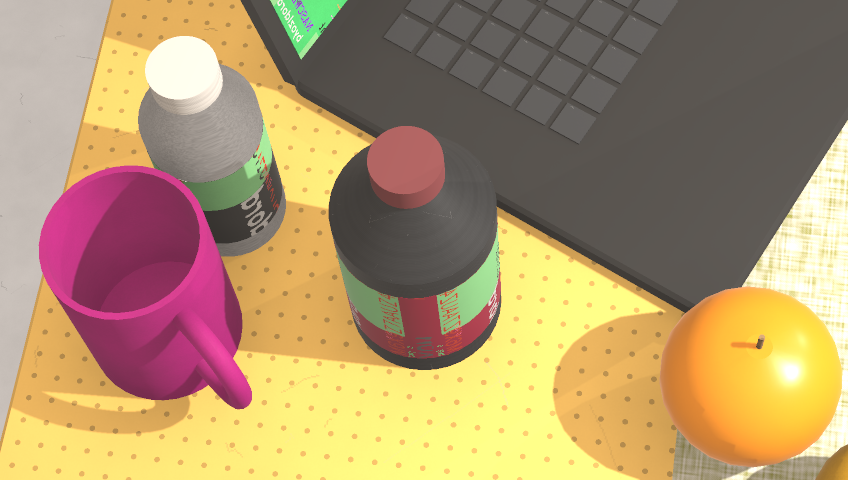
the bottle at pixel <212, 142> camera distance (millimetres) = 750
the spot at <415, 202> camera distance (millimetres) = 698
the mug at pixel <134, 265> camera distance (millimetres) = 830
the spot at <501, 91> camera distance (millimetres) = 852
the spot at <438, 101> camera distance (millimetres) = 853
the spot at <526, 215> camera distance (millimetres) = 827
